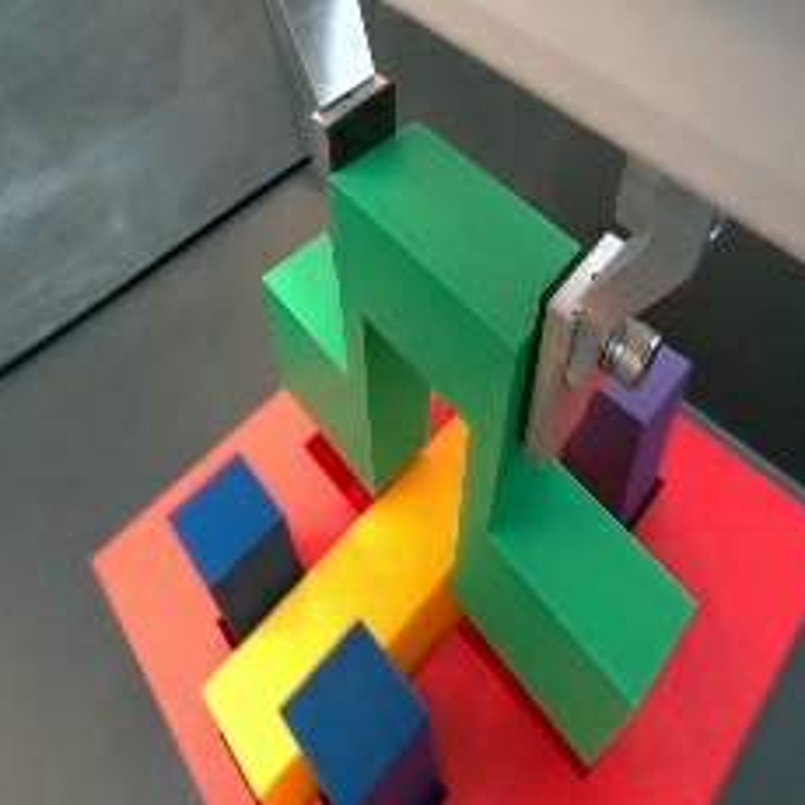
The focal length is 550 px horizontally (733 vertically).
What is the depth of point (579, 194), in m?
0.340
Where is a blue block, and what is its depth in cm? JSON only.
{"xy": [362, 726], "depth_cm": 14.6}
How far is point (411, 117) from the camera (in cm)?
42.5
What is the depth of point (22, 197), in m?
0.399
